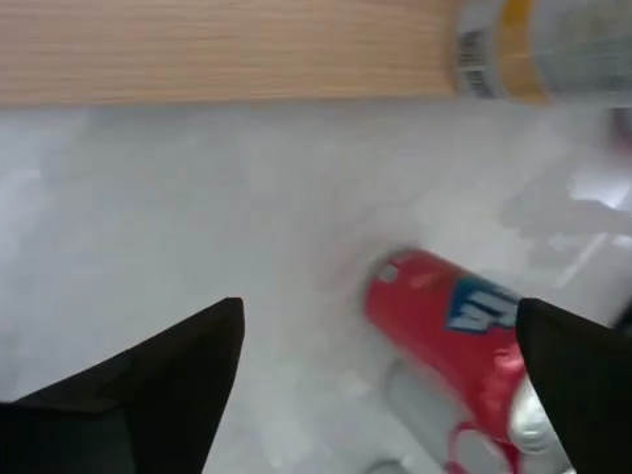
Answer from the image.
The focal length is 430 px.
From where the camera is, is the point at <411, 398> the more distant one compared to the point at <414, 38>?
yes
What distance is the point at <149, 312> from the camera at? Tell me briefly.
Close to 220 millimetres.
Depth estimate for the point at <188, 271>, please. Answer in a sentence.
I'd estimate 222 millimetres.
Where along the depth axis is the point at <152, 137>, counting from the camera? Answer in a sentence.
The point at <152, 137> sits about 199 millimetres away.
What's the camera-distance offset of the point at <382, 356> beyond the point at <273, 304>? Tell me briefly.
About 43 millimetres further away.
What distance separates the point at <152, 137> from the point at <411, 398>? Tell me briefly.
~218 millimetres
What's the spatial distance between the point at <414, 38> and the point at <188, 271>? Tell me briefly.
About 156 millimetres apart.
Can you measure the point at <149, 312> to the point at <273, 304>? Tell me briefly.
roughly 65 millimetres
